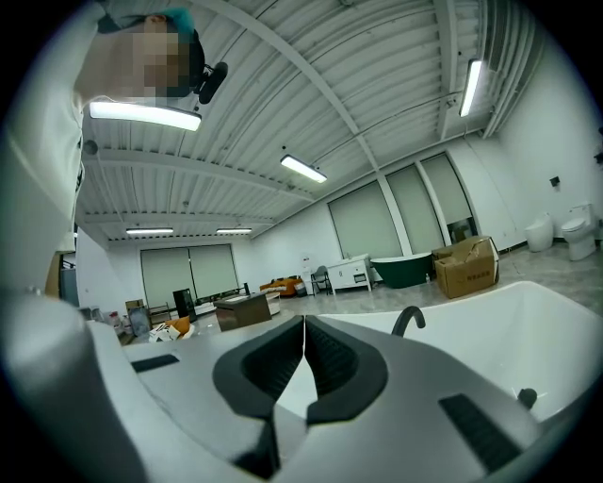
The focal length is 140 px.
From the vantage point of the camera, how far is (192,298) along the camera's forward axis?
13.238 ft

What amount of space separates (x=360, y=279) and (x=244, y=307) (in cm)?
258.0

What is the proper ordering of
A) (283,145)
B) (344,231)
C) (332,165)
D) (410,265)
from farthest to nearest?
(344,231) → (332,165) → (410,265) → (283,145)

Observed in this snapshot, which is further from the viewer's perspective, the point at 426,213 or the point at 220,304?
the point at 426,213

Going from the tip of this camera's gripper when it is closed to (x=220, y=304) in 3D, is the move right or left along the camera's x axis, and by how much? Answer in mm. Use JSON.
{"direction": "left", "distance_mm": 1090}

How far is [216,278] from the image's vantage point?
4.610 metres

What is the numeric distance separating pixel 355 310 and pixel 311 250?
2.579 metres

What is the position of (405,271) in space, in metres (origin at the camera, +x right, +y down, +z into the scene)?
(2.019, 0.548, 2.427)

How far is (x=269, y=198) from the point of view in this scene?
3.748 meters

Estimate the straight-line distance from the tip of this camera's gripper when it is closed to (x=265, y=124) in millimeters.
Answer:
2317

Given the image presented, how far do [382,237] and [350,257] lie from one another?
3.333 ft

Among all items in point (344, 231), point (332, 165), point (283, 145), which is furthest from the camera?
point (344, 231)

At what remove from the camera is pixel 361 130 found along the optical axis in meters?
2.014

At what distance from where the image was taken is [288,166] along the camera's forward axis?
216.2 centimetres

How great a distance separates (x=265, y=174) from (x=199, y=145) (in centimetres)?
137.9

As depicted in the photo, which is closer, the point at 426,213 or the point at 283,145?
the point at 283,145

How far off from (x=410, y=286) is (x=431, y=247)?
1087mm

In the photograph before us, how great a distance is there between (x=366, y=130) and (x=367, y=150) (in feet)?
2.243

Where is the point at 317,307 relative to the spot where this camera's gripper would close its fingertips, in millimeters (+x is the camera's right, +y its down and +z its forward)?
(320, 1365, 2901)

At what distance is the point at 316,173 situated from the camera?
100.76 inches

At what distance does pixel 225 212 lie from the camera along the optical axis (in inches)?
146.40

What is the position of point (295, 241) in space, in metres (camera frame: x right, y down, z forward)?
(-0.264, -0.046, 4.932)

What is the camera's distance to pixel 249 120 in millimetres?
1419

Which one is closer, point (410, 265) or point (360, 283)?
point (410, 265)

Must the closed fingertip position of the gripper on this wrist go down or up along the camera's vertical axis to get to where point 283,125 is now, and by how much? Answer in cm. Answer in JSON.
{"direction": "up", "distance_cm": 173.7}

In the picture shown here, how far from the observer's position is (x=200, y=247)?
450.3cm

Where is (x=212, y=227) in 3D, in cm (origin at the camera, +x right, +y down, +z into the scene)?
(-305.2, -52.4, 432.5)
